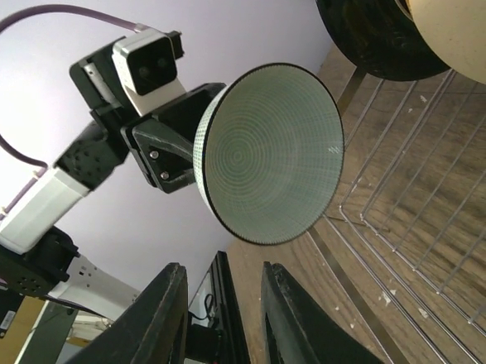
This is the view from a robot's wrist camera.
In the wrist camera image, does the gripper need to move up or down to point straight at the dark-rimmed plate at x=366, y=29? Up, in its own frame.
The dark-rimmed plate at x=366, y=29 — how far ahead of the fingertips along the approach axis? Roughly 8.8 in ahead of the tips.
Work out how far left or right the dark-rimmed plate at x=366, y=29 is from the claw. Roughly 4.7 in right for the dark-rimmed plate at x=366, y=29.
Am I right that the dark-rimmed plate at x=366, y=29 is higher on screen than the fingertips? Yes.
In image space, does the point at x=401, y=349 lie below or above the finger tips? The point at x=401, y=349 appears below the finger tips in the frame.
